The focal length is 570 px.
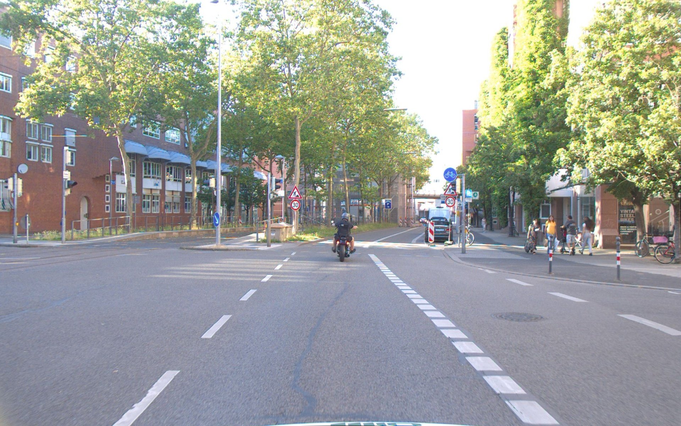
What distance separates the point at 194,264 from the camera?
16919mm

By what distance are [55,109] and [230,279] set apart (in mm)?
24510

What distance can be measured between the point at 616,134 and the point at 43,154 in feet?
158

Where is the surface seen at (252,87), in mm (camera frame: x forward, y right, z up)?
(33012, -5421, 6726)

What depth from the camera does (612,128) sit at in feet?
65.8

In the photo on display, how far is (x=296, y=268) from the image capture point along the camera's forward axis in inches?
640

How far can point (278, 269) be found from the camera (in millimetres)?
15610

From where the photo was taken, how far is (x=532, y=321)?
26.5 feet

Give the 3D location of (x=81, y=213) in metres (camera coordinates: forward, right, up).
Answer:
(55.54, -25.67, -0.36)

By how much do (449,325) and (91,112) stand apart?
31.2 metres

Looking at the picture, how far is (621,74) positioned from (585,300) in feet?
50.0

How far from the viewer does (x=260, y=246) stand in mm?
26691

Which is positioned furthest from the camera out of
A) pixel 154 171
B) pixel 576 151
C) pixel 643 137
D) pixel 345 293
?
pixel 154 171

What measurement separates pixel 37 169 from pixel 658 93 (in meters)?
47.5

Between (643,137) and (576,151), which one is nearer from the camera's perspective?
(643,137)

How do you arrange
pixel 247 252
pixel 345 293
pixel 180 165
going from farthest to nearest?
pixel 180 165 → pixel 247 252 → pixel 345 293

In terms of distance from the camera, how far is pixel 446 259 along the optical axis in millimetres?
20953

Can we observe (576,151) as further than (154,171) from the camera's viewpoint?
No

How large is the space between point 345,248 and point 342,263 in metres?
0.46

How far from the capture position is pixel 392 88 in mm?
48398

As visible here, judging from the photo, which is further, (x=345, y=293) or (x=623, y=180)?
(x=623, y=180)

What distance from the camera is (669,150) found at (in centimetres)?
2065

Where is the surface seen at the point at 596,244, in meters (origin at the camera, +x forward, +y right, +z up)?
(29.32, 12.83, -1.68)
